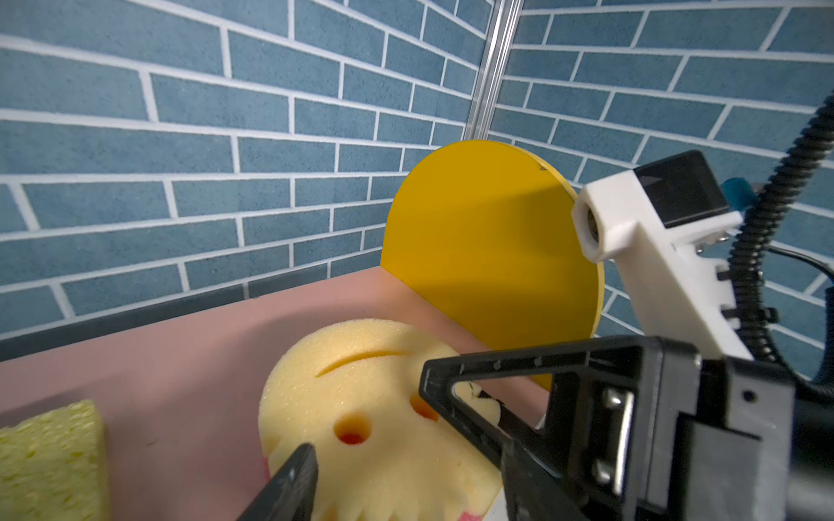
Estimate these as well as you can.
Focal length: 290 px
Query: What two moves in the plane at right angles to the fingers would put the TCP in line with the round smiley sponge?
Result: Left by 0.1 cm and down by 0.7 cm
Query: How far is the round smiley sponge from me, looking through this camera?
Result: 9.7 cm
